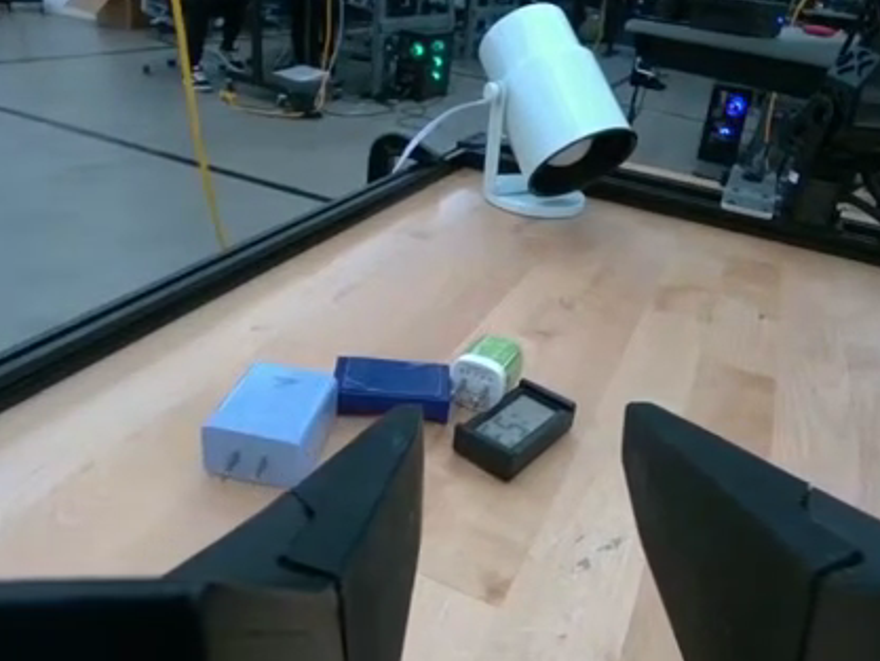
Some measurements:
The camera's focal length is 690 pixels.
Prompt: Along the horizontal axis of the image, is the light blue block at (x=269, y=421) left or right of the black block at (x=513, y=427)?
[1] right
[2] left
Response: 2

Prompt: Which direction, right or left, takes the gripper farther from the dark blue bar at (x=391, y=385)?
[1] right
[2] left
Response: 1

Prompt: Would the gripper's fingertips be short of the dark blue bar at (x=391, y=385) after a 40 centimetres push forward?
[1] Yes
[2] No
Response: 2

